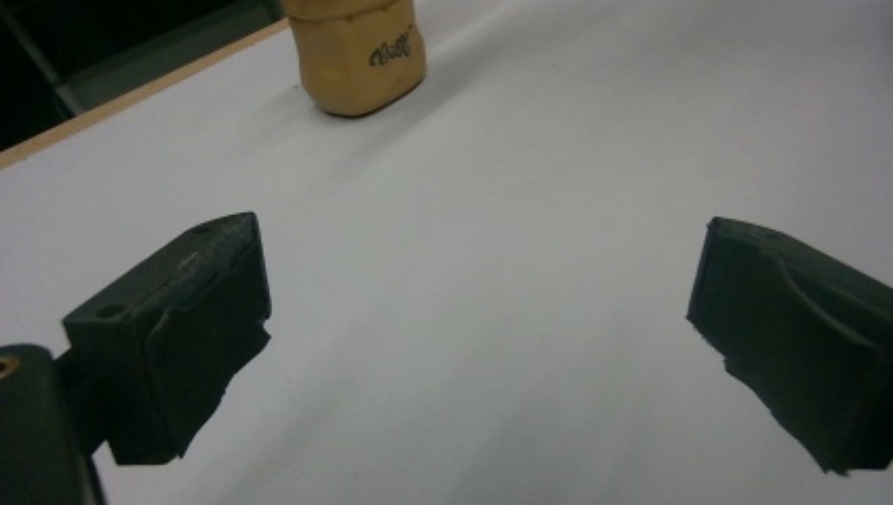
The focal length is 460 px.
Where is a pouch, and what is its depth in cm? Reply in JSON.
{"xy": [359, 53], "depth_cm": 26.5}
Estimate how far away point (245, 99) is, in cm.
34.3
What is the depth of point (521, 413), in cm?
14.1
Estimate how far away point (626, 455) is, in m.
0.128
